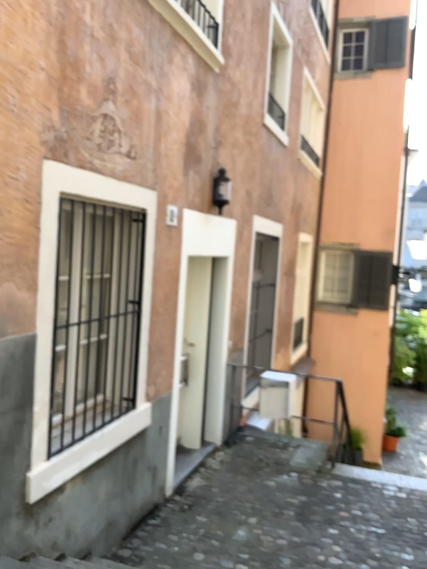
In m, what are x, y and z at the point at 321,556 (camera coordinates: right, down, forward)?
(0.75, 1.90, 3.84)

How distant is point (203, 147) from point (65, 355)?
7.46 feet

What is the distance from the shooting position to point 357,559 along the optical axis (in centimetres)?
383

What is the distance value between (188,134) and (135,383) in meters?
2.05

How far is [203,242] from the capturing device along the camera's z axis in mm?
4988

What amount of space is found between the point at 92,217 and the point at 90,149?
2.18 feet

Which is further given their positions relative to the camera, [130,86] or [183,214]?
[183,214]

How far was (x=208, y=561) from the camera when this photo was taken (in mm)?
3692

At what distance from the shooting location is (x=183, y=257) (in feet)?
15.2

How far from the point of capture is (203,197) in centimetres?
485

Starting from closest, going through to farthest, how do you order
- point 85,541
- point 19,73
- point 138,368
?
point 19,73 → point 85,541 → point 138,368

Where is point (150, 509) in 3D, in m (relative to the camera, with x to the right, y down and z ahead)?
(-0.50, 1.77, 4.32)

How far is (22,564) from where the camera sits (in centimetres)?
257

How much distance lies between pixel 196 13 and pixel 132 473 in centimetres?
367

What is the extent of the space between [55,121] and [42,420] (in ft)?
5.05

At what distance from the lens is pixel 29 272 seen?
2.66 metres

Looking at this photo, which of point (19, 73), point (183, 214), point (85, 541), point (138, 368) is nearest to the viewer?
point (19, 73)

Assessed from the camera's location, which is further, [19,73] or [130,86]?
[130,86]

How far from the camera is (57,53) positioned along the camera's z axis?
2.70 m

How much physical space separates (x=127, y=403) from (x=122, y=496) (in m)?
0.64

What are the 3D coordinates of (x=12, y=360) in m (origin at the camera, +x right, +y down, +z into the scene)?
(-0.95, 0.36, 2.57)

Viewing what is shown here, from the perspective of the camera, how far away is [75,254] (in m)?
3.54
